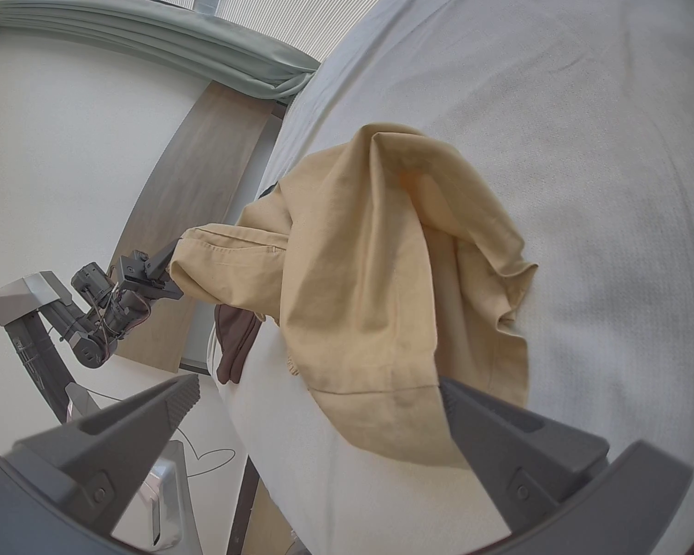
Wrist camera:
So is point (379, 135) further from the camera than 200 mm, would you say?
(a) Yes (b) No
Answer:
b
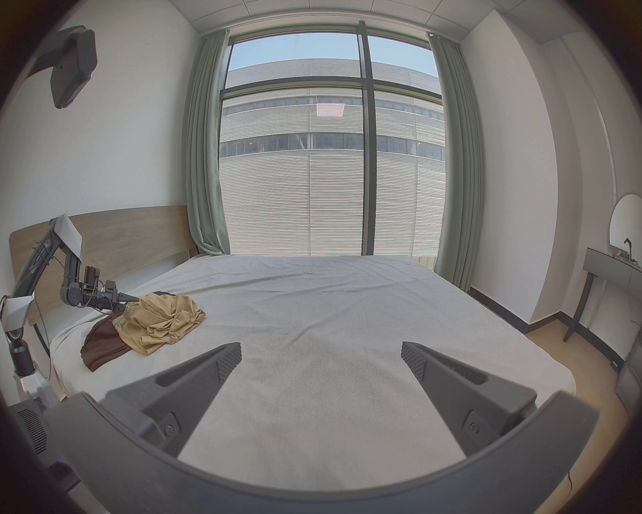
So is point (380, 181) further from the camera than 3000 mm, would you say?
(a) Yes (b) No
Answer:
b
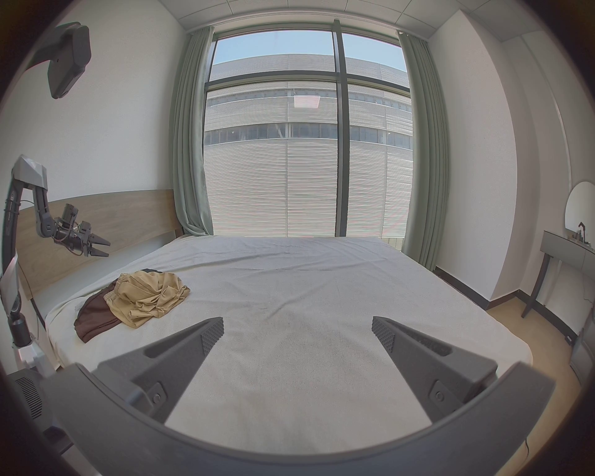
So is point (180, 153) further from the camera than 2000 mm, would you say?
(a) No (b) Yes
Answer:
a
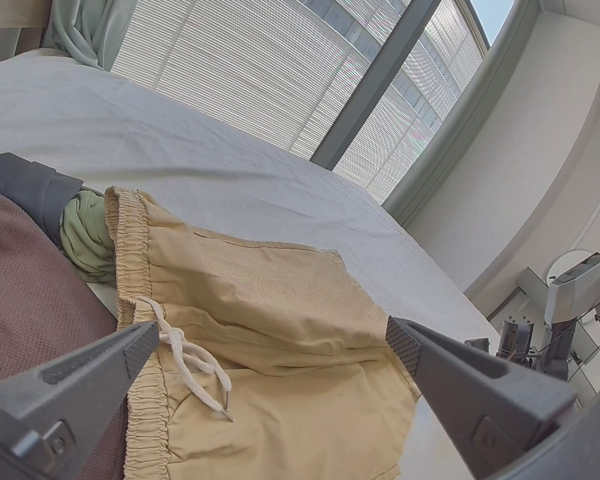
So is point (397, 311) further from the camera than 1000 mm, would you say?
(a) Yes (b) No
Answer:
b
